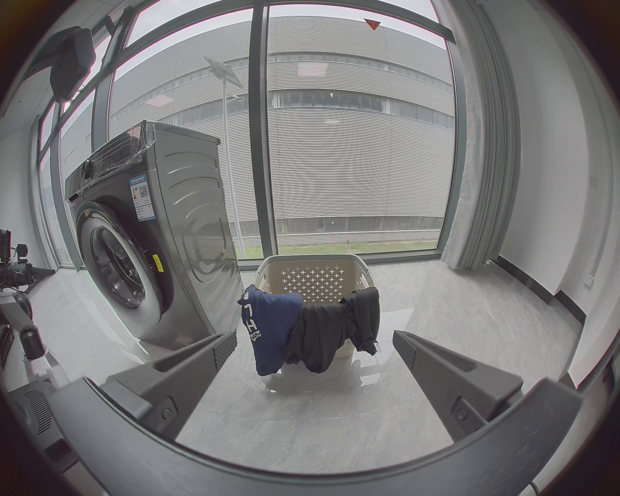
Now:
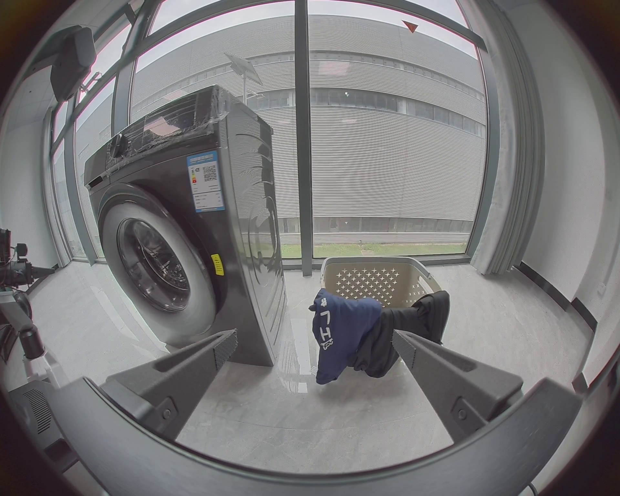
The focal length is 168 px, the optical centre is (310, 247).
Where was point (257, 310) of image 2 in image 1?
[197, 303]
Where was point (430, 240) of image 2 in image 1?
[397, 237]
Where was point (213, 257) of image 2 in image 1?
[154, 257]
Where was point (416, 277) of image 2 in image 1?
[359, 274]
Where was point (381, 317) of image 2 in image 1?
[302, 312]
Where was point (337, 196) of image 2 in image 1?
[297, 198]
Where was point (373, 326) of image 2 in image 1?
[297, 321]
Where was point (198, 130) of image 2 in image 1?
[132, 159]
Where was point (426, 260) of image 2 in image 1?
[397, 256]
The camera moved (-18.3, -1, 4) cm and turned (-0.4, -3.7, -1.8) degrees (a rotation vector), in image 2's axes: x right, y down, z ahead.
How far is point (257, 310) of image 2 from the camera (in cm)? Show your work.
In image 1: (197, 303)
Lens distortion: too large to triangulate
Depth ≈ 43.1 cm
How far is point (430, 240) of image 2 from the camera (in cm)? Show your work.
In image 1: (397, 237)
Lens distortion: too large to triangulate
Depth ≈ 119.0 cm
